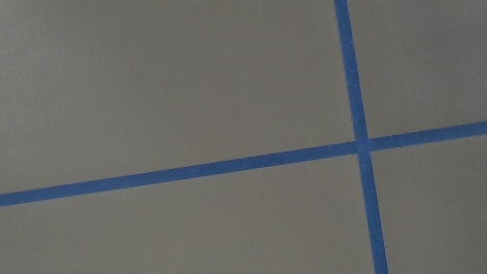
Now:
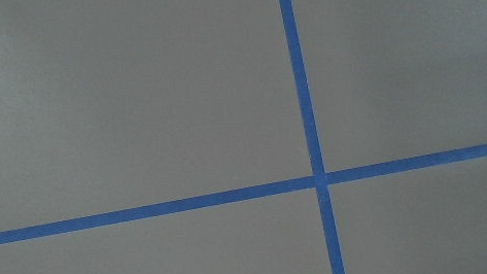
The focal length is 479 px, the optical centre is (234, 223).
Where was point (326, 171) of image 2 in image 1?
[370, 137]
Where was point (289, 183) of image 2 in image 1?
[329, 149]
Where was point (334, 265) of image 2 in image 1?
[374, 237]
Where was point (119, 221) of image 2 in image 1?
[147, 184]
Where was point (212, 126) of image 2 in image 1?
[248, 84]
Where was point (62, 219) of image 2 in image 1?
[86, 180]
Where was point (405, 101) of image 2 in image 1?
[458, 63]
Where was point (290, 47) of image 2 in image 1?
[335, 2]
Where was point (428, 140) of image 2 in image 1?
[482, 106]
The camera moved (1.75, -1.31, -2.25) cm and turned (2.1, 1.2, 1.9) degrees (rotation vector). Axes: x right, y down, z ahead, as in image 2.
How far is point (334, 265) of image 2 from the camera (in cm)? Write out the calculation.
Same point in image 1: (374, 237)
Lens distortion: small
Without the rotation = (374, 237) rotated by (-2.1, -1.2, -1.9) degrees = (364, 250)
Parallax in x = 364 - 334 = 30 px
Pixels from centre = 364 - 234 = 130 px
Depth = (focal length · move right - pixels from centre · move ahead) / parallax = (479 · 1.75 - 130 · (-2.25)) / 30 = (838.25 - (-292.5)) / 30 = 1130.75 / 30 = 37.7 cm
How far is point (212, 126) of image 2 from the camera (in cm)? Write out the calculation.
Same point in image 1: (248, 84)
Lens distortion: small
Without the rotation = (248, 84) rotated by (-2.1, -1.2, -1.9) degrees = (234, 103)
Parallax in y = 103 - 126 = -23 px
Pixels from centre = 103 - 223 = -120 px
Depth = (focal length · move down - pixels from centre · move ahead) / parallax = (479 · (-1.31) - (-120) · (-2.25)) / (-23) = (-627.49 - 270) / (-23) = -897.49 / (-23) = 39.0 cm
